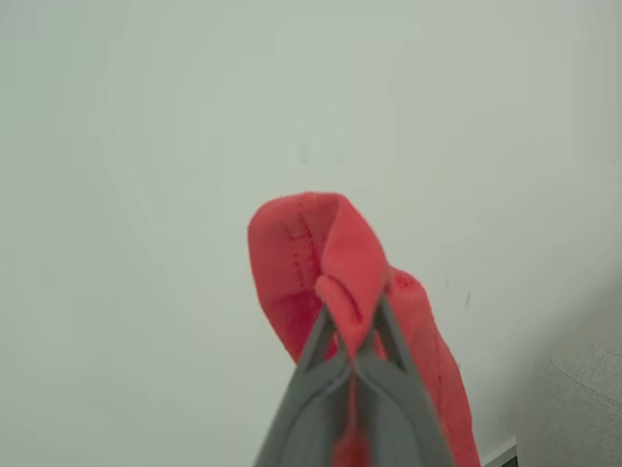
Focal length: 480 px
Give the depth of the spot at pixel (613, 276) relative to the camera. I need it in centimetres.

75.1 centimetres

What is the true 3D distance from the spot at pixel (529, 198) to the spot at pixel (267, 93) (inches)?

15.5 inches

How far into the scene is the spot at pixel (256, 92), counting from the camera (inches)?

18.4 inches

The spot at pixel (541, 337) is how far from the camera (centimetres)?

69.4 centimetres

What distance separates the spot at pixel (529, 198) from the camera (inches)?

25.3 inches

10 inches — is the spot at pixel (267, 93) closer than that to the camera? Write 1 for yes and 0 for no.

0

